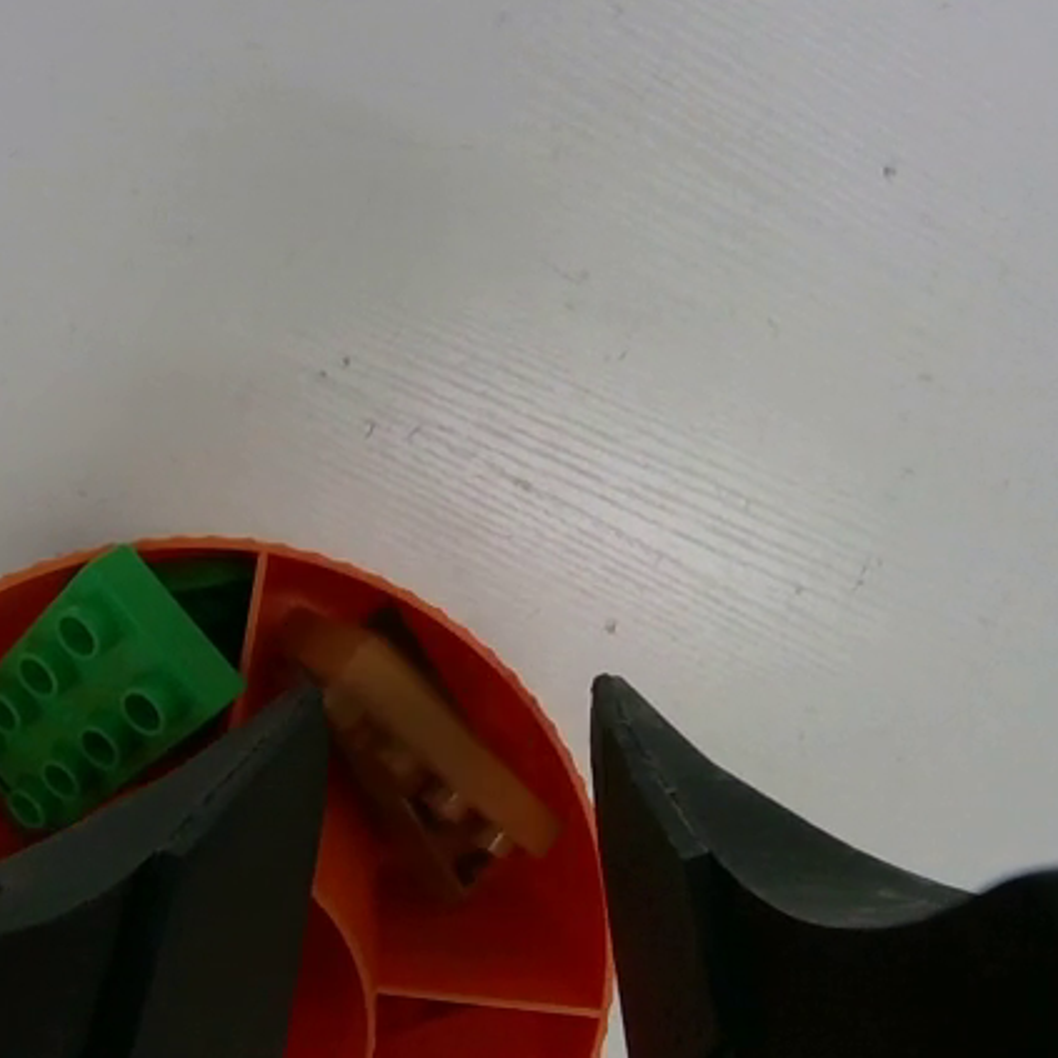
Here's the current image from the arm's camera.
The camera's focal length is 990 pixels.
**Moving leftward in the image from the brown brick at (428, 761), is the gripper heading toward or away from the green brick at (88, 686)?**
Toward

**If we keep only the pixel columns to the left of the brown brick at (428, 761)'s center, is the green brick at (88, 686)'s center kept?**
Yes

